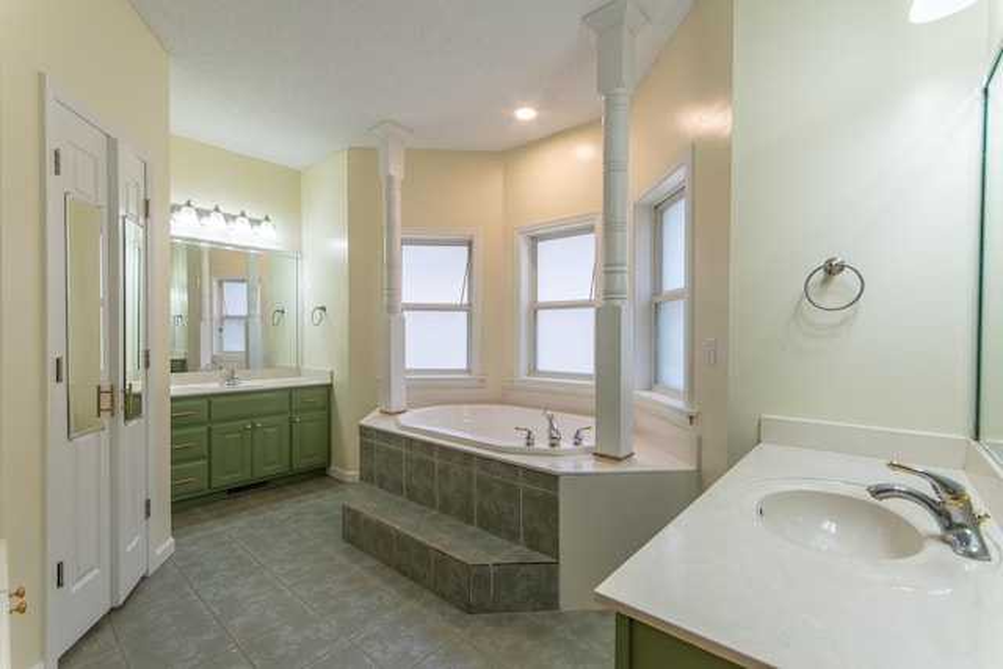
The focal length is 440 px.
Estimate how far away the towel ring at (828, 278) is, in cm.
156.8
